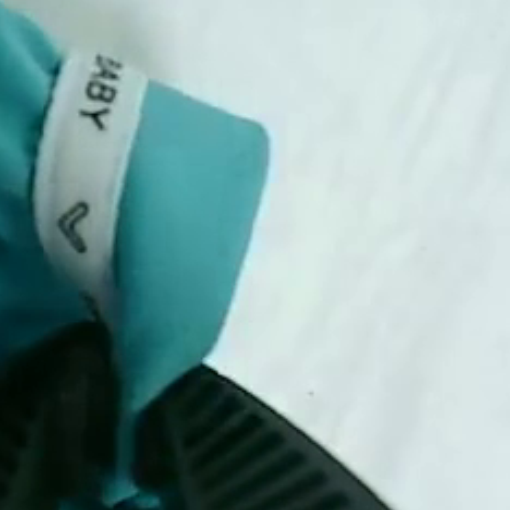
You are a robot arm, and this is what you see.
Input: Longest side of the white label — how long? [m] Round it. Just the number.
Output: 0.03
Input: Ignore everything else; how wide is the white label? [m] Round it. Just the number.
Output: 0.01
